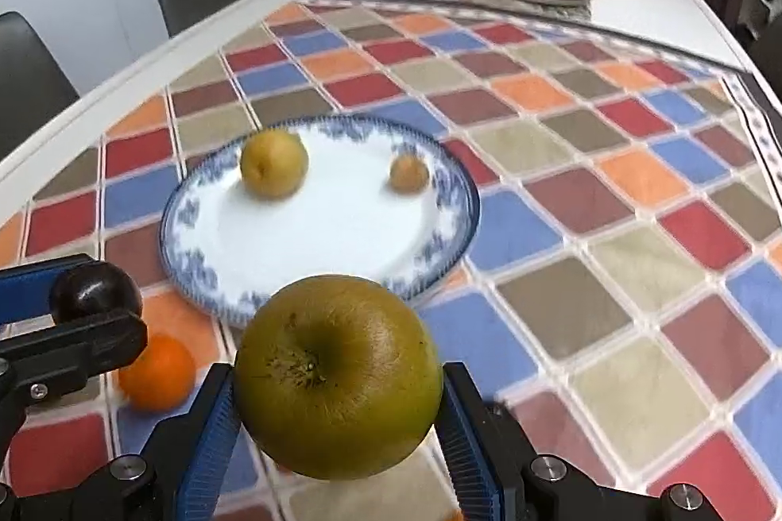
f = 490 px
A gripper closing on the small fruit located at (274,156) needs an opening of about 5cm.
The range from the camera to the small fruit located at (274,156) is 33cm.
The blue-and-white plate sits 32cm from the camera.
